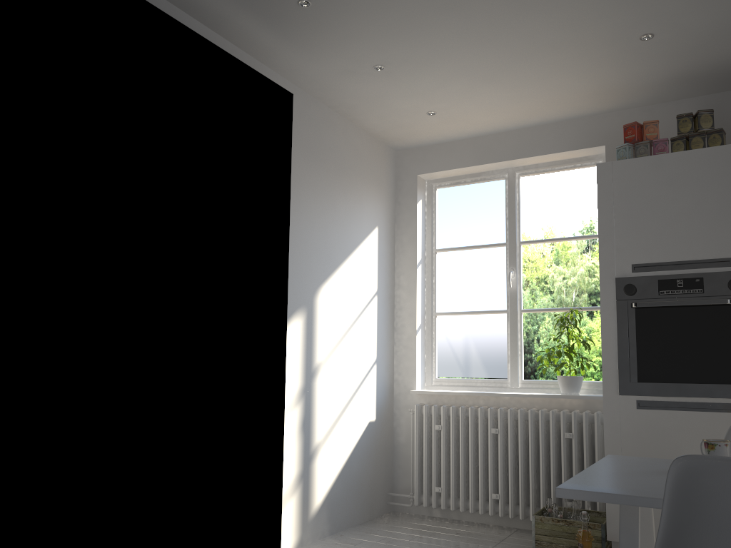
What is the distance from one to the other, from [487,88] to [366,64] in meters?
0.74

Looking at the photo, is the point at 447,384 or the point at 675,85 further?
the point at 447,384

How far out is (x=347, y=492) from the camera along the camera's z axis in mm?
3882

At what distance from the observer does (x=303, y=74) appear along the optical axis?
347 centimetres

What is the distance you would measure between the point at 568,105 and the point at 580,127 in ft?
0.76

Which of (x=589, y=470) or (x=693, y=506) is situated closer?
(x=693, y=506)

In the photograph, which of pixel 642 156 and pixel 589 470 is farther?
pixel 642 156

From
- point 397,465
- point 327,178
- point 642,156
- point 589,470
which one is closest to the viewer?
point 589,470

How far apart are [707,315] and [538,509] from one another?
151cm

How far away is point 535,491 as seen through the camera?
380 centimetres

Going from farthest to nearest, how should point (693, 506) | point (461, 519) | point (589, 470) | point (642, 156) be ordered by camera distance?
point (461, 519) → point (642, 156) → point (589, 470) → point (693, 506)

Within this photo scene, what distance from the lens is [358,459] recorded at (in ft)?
13.2

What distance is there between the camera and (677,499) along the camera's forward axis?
1.39 meters

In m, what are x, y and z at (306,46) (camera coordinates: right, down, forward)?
(-0.30, -1.26, 3.17)

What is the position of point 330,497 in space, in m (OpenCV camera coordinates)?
(-0.20, 1.17, 3.73)

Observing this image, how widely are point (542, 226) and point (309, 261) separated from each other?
924 centimetres

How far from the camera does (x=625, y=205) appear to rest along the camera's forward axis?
3332 millimetres

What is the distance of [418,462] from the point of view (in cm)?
417

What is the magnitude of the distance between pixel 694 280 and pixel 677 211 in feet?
1.19

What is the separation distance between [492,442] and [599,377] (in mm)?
8513

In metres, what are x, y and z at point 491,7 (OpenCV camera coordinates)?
(0.56, -1.29, 2.81)

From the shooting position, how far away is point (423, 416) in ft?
13.7

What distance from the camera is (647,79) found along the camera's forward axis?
3475mm
